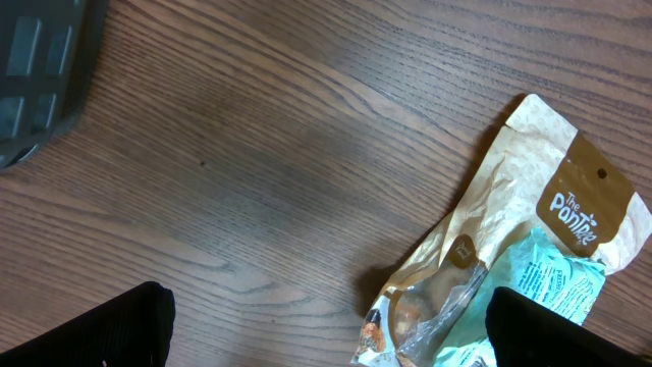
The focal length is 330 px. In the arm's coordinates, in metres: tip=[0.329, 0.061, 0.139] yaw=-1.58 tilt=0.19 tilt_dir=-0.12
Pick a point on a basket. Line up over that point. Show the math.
Basket: pixel (41, 82)
Going straight down, the gripper lands at: (321, 178)
Gap right in the picture ≈ -0.147 m
Gap up in the picture ≈ 0.063 m
Picture right, in the arm's axes = (cos(yaw), sin(yaw)) = (cos(-1.58), sin(-1.58)) = (-0.009, -1.000)
Picture up, in the arm's axes = (-sin(yaw), cos(yaw)) = (1.000, -0.009)
Move = gap right × picture right + gap up × picture up = -0.147 × (-0.009, -1.000) + 0.063 × (1.000, -0.009) = (0.064, 0.146) m
Target = tip + move = (0.329, 0.061) + (0.064, 0.146) = (0.393, 0.207) m
Length of the move = √(0.064² + 0.146²) = 0.159 m
Lined up to begin with (within 0.02 m)? 0.159 ≥ 0.02, so no
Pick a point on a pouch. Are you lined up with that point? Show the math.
Pouch: pixel (509, 234)
Going straight down, the gripper lands at: (321, 178)
Gap right in the picture ≈ 0.117 m
Gap up in the picture ≈ -0.026 m
Picture right, in the arm's axes = (cos(yaw), sin(yaw)) = (cos(-1.58), sin(-1.58)) = (-0.009, -1.000)
Picture up, in the arm's axes = (-sin(yaw), cos(yaw)) = (1.000, -0.009)
Move = gap right × picture right + gap up × picture up = 0.117 × (-0.009, -1.000) + (-0.026) × (1.000, -0.009) = (-0.027, -0.117) m
Target = tip + move = (0.329, 0.061) + (-0.027, -0.117) = (0.302, -0.056) m
Length of the move = √((-0.027)² + (-0.117)²) = 0.120 m
Lined up (within 0.02 m)? 0.120 ≥ 0.02, so no
